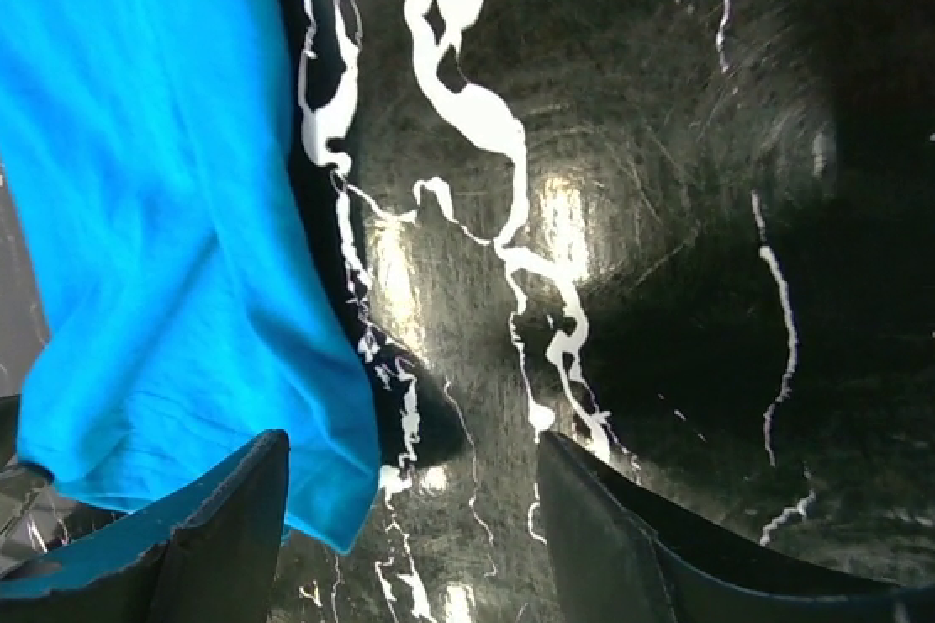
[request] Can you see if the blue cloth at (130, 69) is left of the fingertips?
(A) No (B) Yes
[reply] B
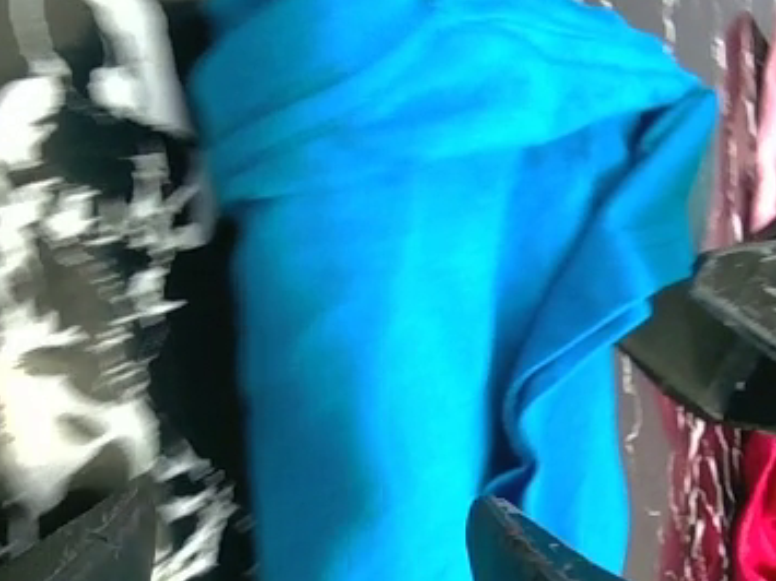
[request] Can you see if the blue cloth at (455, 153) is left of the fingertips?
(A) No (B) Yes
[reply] A
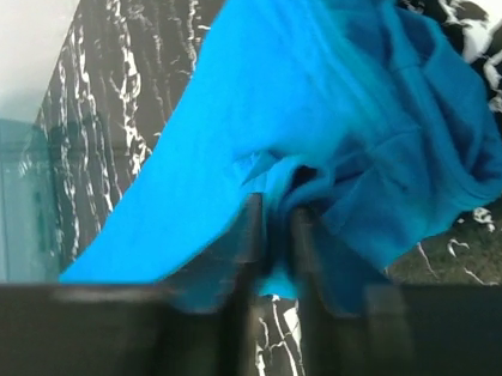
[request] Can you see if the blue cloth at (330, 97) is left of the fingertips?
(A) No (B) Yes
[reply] A
